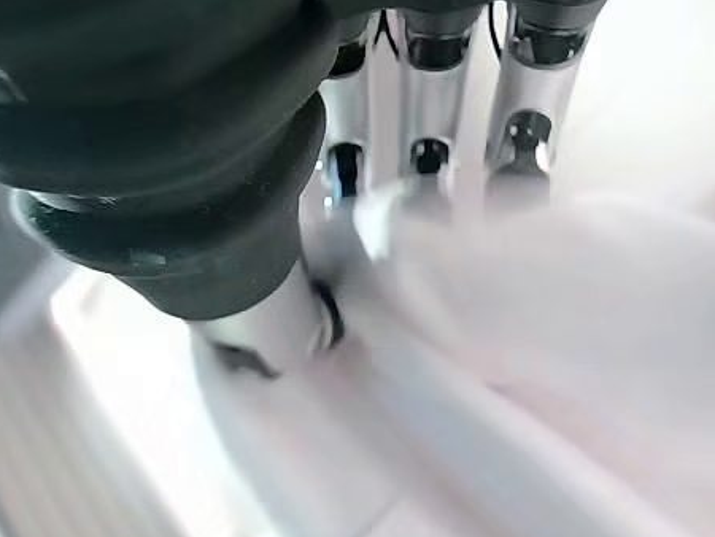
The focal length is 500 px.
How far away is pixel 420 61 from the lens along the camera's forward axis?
0.132 meters

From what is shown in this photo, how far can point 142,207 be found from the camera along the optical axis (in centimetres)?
7.6

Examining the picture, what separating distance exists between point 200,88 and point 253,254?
43mm

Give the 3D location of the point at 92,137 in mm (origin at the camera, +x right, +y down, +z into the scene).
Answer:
(-32, -16, 61)

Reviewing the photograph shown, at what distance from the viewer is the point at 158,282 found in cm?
9.8

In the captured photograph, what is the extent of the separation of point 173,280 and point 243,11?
57 mm

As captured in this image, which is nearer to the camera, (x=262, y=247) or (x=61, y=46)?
(x=61, y=46)

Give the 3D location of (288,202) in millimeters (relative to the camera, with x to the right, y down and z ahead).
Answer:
(-12, -12, 89)

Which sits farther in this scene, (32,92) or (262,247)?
(262,247)

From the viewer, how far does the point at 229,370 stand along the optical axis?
0.462 feet

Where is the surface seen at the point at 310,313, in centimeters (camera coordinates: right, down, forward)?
(-1.3, 1.3, 13.6)

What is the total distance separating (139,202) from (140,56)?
0.026 meters

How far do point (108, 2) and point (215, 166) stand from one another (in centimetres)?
2.2

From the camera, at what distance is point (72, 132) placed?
0.061 metres

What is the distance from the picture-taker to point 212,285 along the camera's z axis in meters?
0.105

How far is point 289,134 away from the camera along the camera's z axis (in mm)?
84

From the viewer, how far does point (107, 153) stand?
6.2 centimetres

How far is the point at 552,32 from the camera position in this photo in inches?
4.70

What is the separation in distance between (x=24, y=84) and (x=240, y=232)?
0.034m
